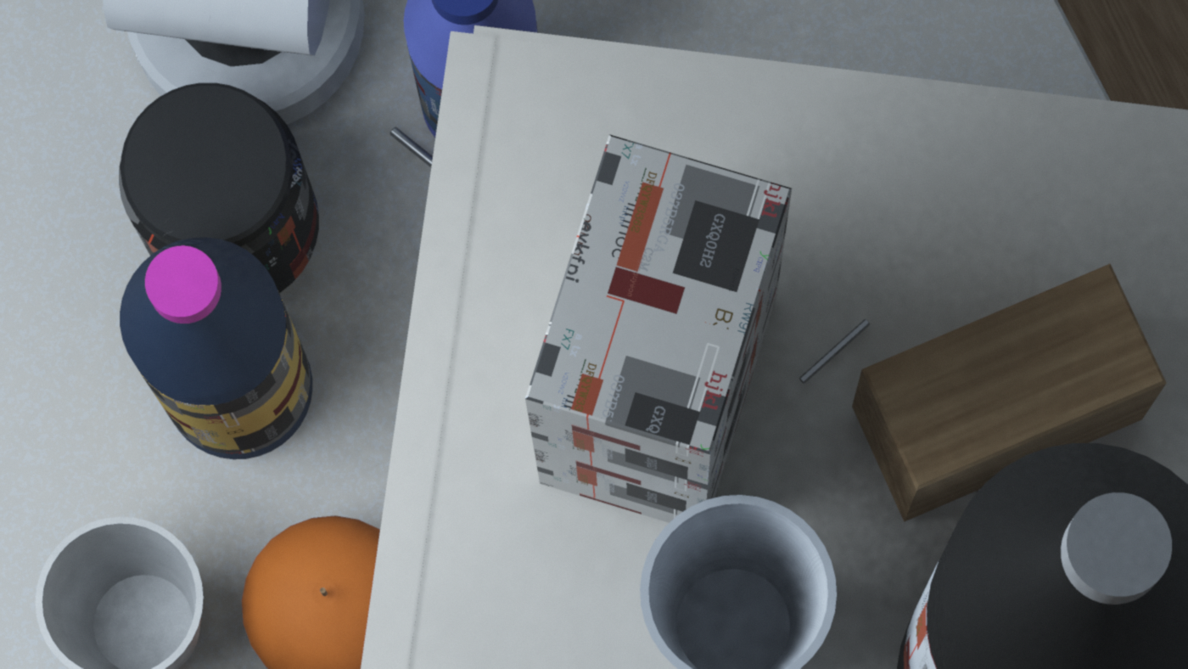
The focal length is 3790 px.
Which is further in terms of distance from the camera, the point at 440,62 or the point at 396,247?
the point at 396,247

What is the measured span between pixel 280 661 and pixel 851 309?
1.298 ft

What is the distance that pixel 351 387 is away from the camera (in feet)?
5.827

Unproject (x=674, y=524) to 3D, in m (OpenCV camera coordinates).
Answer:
(0.028, 0.065, 1.310)

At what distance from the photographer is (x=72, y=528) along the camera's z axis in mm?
1764

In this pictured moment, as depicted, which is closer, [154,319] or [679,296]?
[679,296]

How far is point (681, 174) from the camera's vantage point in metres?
1.258

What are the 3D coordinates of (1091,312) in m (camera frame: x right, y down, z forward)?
(0.176, -0.008, 1.341)

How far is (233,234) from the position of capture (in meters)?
1.673

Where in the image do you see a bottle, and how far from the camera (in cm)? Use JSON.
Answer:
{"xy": [217, 347], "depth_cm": 159.8}

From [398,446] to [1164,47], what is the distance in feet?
4.503

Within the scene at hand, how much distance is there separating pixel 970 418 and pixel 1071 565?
0.255 m

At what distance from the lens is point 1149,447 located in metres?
1.403

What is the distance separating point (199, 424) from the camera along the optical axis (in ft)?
5.534

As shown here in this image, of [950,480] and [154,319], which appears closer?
[950,480]

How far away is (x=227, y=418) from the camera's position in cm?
167.4

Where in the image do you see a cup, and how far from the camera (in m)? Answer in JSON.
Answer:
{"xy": [737, 587], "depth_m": 1.390}

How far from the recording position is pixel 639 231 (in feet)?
4.115

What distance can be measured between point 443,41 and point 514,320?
0.268 meters
